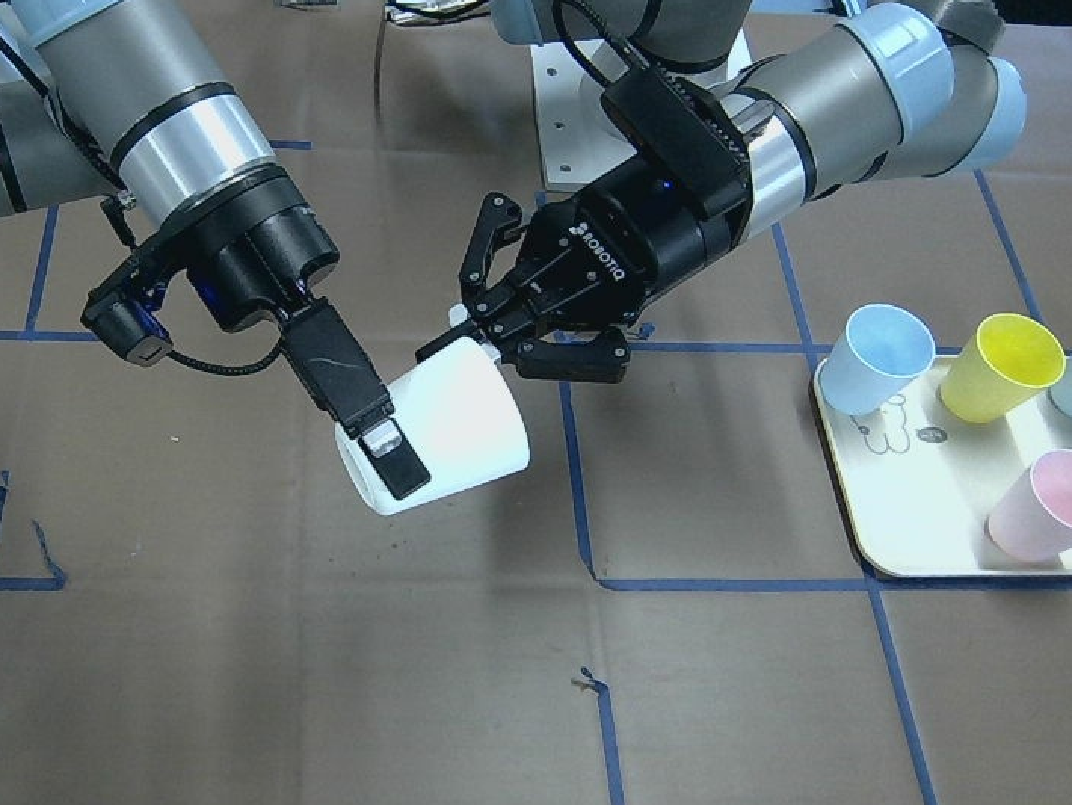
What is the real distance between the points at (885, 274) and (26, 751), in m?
0.897
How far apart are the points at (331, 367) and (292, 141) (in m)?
0.664
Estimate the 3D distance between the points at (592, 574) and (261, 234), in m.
0.466
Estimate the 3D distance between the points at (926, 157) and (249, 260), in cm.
46.6
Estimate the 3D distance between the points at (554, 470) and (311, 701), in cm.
28.9
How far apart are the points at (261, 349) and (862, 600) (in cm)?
55.9
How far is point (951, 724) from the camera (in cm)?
82.6
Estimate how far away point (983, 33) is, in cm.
66.9
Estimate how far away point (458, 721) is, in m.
0.803
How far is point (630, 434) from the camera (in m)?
0.939
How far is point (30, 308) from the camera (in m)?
0.978
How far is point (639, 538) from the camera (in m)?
0.889
